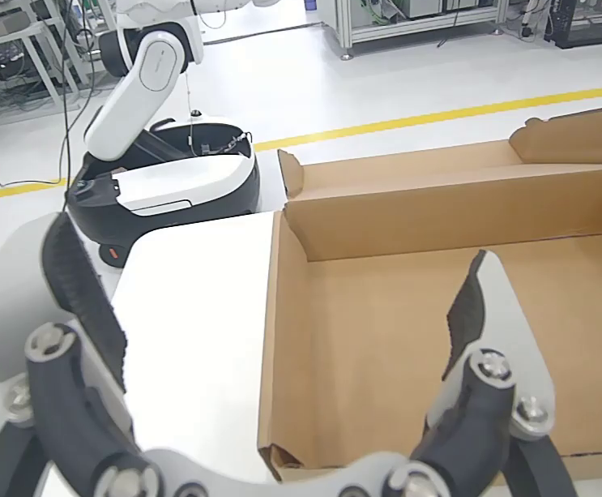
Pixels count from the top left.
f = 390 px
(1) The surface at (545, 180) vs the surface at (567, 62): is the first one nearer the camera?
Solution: Yes
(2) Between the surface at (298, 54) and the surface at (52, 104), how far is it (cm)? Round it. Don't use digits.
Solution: Two hundred twelve centimetres
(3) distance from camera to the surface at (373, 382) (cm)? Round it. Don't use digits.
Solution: Twenty-nine centimetres
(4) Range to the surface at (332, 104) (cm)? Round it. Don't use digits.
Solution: Two hundred thirty-eight centimetres
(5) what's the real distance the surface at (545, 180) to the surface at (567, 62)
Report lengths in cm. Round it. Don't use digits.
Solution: Two hundred seventy-five centimetres
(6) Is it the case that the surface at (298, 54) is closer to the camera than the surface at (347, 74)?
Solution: No
